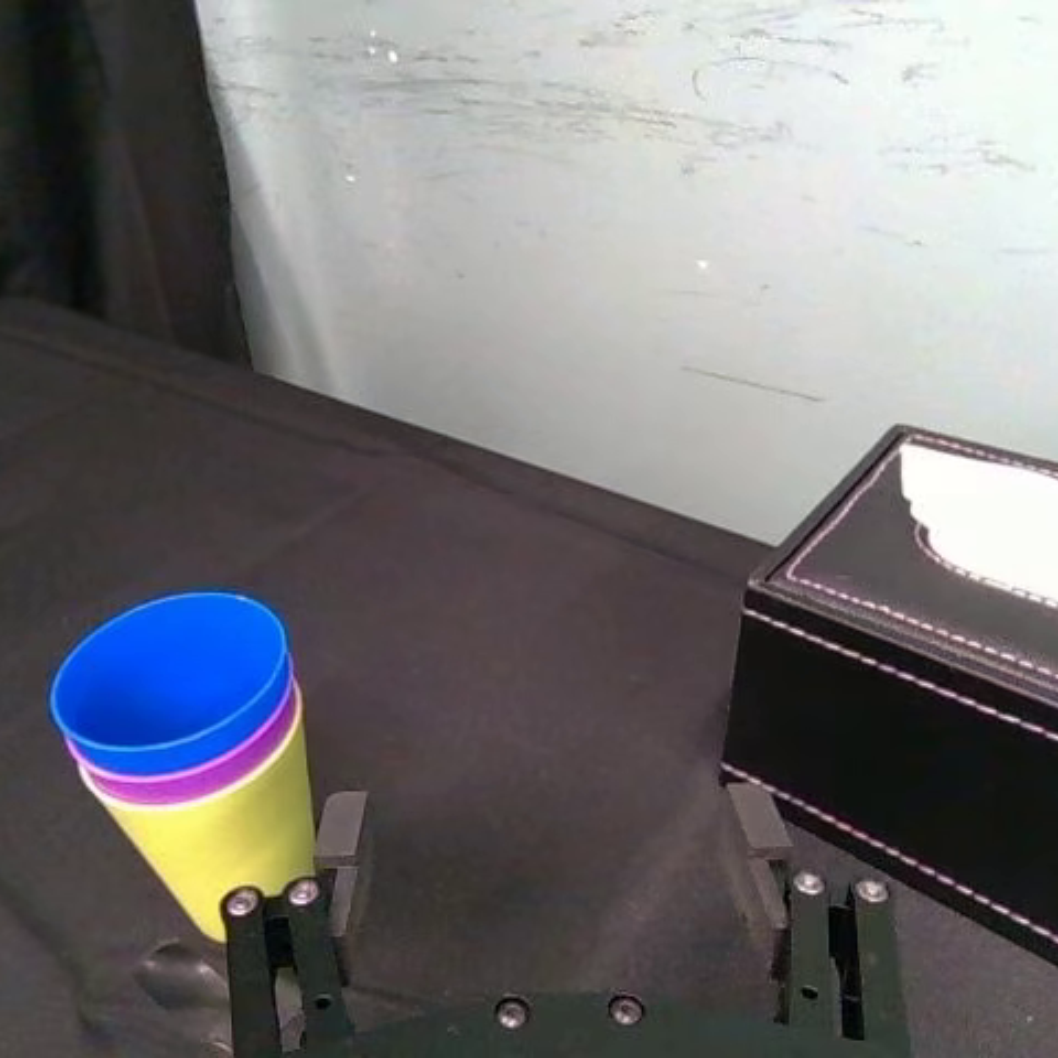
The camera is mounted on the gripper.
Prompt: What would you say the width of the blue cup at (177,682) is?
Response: 6.3 cm

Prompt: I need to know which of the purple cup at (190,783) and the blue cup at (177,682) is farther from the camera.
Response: the blue cup

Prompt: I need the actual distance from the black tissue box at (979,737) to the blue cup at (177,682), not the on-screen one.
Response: 23.6 cm

